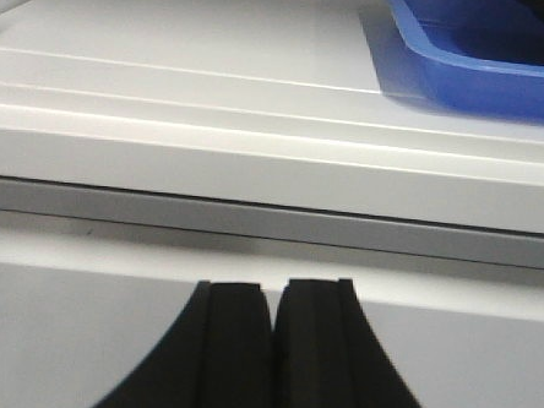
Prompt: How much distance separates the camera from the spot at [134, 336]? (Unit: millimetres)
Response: 296

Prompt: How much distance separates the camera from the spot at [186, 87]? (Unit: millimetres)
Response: 311

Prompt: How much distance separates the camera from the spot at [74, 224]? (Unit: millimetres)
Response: 279

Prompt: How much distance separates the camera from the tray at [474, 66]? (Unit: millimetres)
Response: 289

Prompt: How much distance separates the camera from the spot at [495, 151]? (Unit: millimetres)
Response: 271

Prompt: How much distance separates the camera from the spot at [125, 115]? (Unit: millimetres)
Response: 272

